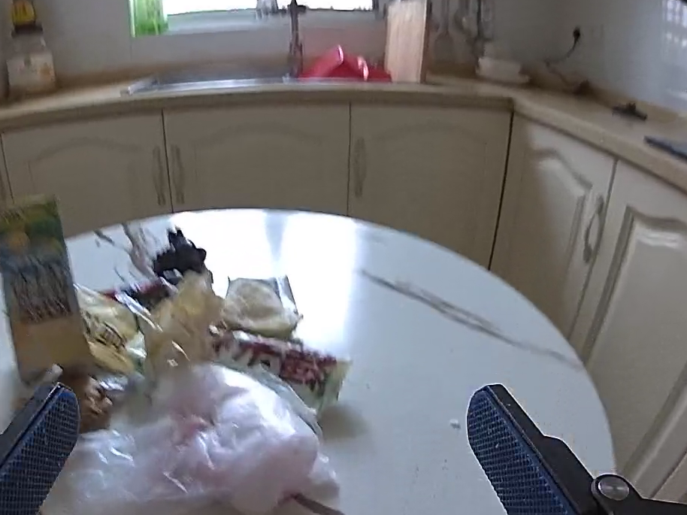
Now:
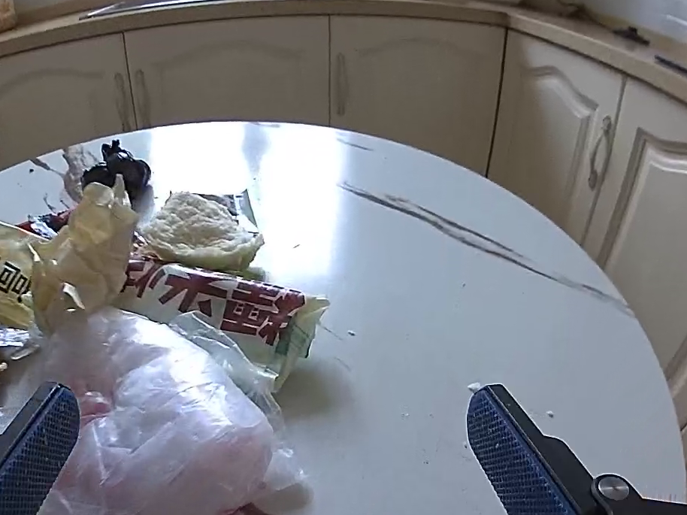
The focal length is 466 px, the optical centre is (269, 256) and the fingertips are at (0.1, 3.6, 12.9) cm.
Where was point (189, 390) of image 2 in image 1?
[267, 413]
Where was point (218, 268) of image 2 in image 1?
[272, 336]
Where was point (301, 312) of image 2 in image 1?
[334, 369]
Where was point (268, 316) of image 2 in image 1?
[310, 371]
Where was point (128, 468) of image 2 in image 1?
[228, 462]
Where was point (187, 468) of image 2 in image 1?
[268, 460]
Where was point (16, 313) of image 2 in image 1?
[115, 362]
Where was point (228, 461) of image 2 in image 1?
[292, 457]
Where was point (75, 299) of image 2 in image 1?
[185, 356]
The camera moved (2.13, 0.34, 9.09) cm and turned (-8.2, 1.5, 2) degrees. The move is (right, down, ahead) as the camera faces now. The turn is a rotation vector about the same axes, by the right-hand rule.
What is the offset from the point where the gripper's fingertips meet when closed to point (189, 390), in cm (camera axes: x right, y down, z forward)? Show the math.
In image 1: (267, 413)
Lens distortion: small
Corrected for the turn = (267, 413) rotated by (8.2, -1.5, -2) degrees = (259, 342)
Disparity in x = 259 - 189 = 70 px
Pixels from centre = 259 - 269 = -10 px
Depth = (focal length × move right - pixels from centre × move ahead) / disparity = (466 × 2.13 - (-10) × 9.09) / 70 = (992.58 - (-90.9)) / 70 = 1083.48 / 70 = 15.5 cm
Right of the camera ≈ -2.8 cm
Down from the camera ≈ 4.6 cm
Offset = (right, down, depth) - fingertips = (-2.8, 4.6, 15.5) - (0.1, 3.6, 12.9) = (-2.9, 1.0, 2.6) cm
Is that point where the fingertips would close? no
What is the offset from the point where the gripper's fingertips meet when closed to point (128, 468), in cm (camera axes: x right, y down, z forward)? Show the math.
In image 1: (228, 462)
Lens distortion: too large to triangulate
Estimated depth ≈ 13.2 cm
Right of the camera ≈ -4.5 cm
Down from the camera ≈ 6.7 cm
Offset = (right, down, depth) - fingertips = (-4.5, 6.7, 13.2) - (0.1, 3.6, 12.9) = (-4.6, 3.1, 0.3) cm
Is that point where the fingertips would close? no
